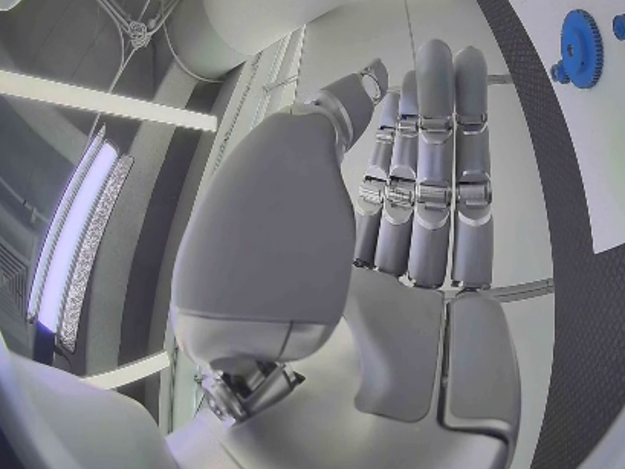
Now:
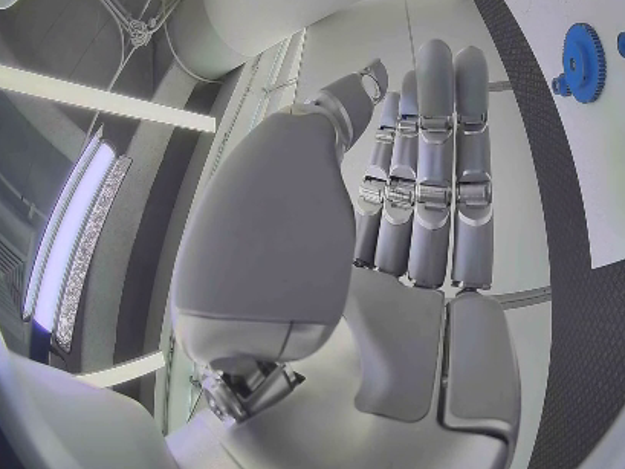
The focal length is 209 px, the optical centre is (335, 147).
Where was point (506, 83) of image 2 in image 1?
[506, 75]
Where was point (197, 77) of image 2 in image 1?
[198, 77]
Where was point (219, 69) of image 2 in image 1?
[219, 68]
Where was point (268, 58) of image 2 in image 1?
[268, 56]
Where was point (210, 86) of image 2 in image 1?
[210, 85]
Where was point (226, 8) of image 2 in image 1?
[226, 7]
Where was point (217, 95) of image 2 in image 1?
[218, 94]
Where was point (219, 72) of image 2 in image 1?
[219, 71]
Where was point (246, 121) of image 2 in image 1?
[247, 119]
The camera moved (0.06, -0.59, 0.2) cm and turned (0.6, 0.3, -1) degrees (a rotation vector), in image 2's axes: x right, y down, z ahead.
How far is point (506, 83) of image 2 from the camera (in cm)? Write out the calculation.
In image 1: (506, 75)
Lens distortion: too large to triangulate
Depth by eye: about 80.7 cm
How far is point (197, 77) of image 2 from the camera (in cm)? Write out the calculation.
In image 1: (198, 77)
Lens distortion: too large to triangulate
Depth by eye: about 148.0 cm
